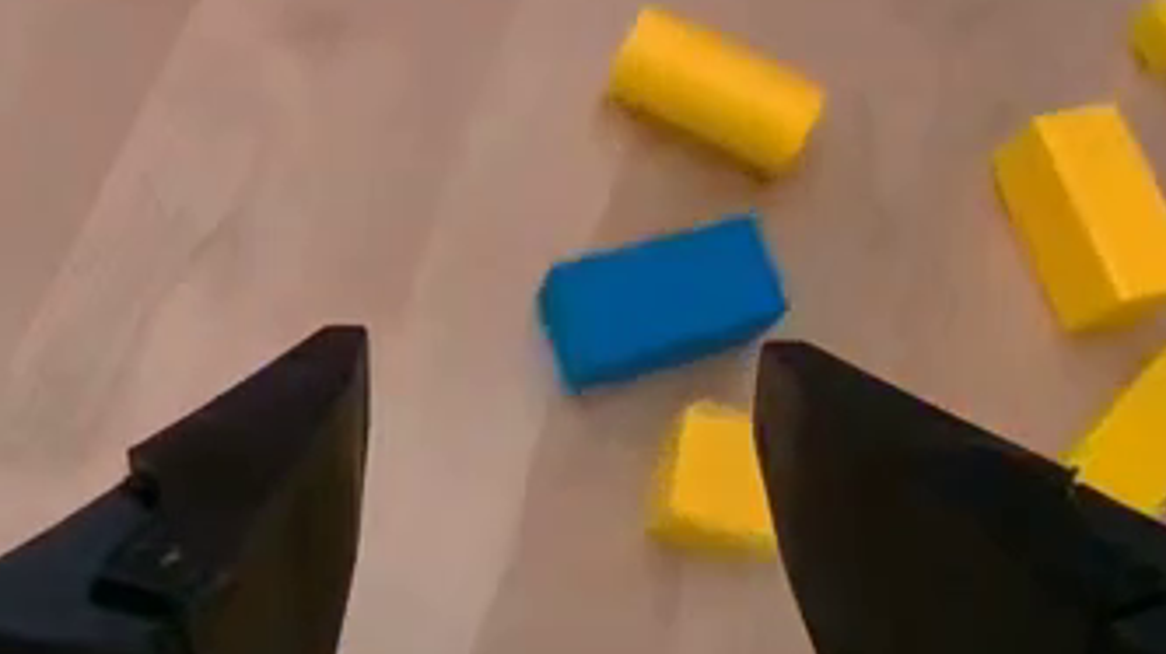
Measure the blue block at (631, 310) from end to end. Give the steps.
Actual size ≈ 6.4 cm
Edge pixels: (548, 334), (774, 270)
Size in the image = √((774 - 548)² + (334 - 270)²) = 235 px
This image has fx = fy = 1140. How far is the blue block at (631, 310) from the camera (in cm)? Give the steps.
Depth = focal length × actual size / size in the image = 1140 × 6.4 / 235 = 31.0 cm
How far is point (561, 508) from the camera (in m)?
0.301
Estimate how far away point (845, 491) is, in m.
0.092
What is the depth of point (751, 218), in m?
0.311
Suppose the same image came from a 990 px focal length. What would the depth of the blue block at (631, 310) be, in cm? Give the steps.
Depth = focal length × actual size / size in the image = 990 × 6.4 / 235 = 27.0 cm
